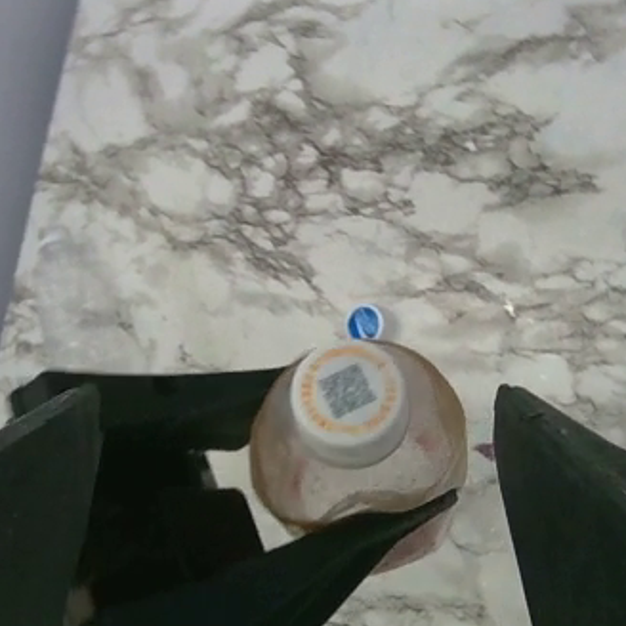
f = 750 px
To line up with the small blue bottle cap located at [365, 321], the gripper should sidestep right.
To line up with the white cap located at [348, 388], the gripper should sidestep right.
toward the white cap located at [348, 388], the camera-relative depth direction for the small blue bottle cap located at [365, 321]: closer
